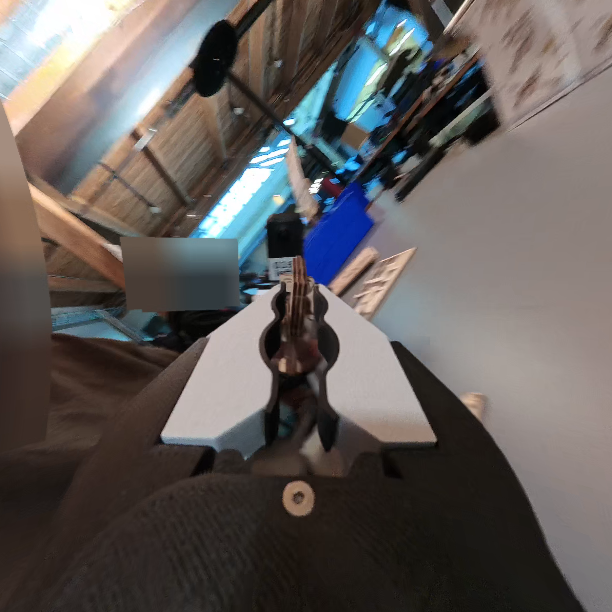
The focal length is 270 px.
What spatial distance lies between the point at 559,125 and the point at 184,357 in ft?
1.363

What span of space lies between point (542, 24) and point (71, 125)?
285.2 centimetres

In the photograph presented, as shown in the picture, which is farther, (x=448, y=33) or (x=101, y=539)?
(x=448, y=33)

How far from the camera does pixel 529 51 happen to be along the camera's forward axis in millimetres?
336

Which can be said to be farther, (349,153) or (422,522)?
(349,153)

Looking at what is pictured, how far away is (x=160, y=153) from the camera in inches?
169.42

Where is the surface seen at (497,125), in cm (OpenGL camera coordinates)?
(30.0, 28.4, -44.1)

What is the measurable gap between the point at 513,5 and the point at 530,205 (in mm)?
285

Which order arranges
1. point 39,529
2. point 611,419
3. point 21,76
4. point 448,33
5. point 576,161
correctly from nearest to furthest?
point 611,419 < point 39,529 < point 576,161 < point 448,33 < point 21,76

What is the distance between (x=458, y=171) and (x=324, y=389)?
511mm

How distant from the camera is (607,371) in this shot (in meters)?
0.120

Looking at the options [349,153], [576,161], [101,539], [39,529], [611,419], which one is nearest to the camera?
[101,539]

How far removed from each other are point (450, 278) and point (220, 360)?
0.817ft

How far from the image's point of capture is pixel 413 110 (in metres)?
2.268

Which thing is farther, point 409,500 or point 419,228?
point 419,228

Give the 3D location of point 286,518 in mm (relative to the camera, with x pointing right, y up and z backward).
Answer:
(-4, -37, -47)

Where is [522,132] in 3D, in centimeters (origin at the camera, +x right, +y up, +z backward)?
(27.2, 21.9, -35.4)

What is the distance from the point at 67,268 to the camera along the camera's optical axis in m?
4.216

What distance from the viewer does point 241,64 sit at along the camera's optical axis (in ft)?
15.277

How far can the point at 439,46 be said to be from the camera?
44.4cm

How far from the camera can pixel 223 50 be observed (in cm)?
164.1

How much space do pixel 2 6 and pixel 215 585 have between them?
105.31 inches

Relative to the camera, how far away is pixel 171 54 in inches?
86.14
